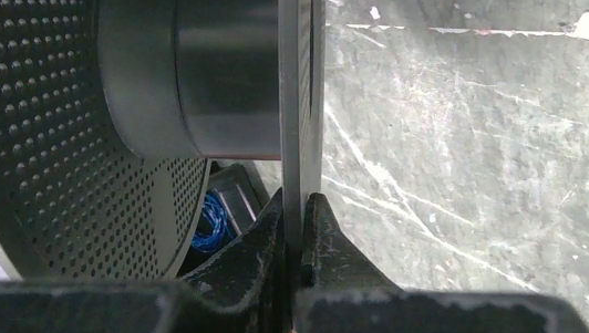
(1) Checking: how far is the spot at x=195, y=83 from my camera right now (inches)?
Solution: around 6.0 inches
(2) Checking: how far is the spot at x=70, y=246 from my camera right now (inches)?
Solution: around 5.5 inches
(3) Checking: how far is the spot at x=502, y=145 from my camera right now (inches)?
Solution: around 11.8 inches
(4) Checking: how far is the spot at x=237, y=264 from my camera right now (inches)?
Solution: around 3.5 inches
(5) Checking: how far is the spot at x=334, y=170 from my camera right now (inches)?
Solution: around 15.4 inches
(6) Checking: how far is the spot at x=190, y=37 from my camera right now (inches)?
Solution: around 5.8 inches
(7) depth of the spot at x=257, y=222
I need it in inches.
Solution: around 4.5 inches
